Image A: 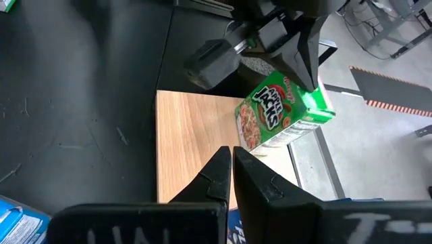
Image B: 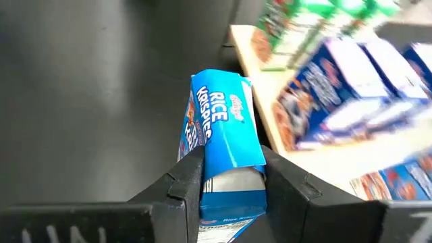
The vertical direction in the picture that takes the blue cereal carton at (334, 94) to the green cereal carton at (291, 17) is up.
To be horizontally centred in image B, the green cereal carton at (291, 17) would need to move left.
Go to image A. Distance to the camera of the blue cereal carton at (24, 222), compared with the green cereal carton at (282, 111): closer.
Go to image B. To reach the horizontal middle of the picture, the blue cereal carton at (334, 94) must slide left.
